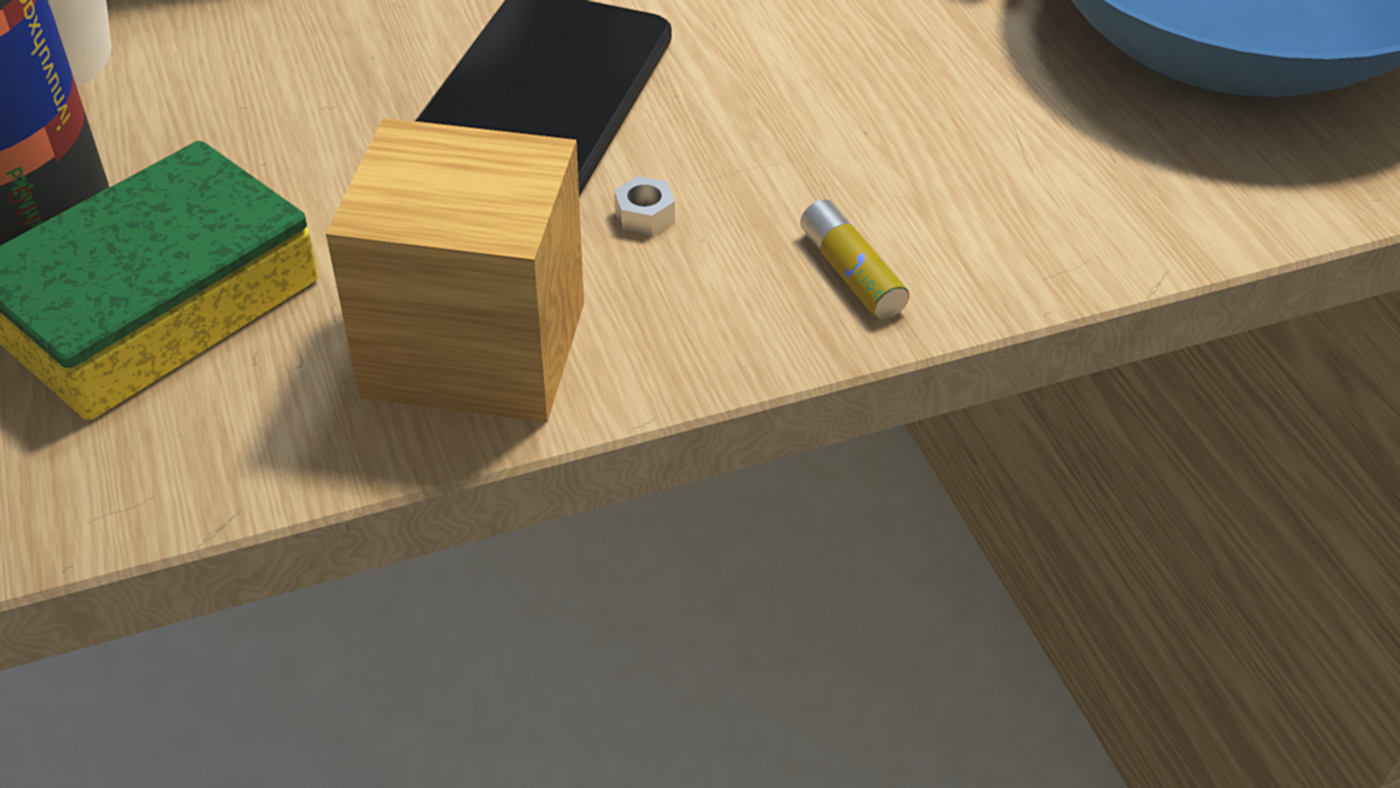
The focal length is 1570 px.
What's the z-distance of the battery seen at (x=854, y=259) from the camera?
52.6cm.

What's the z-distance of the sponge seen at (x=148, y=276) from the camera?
49.0cm.

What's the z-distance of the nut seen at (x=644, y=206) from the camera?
56.3cm.

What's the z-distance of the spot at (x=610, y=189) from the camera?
57.0cm.

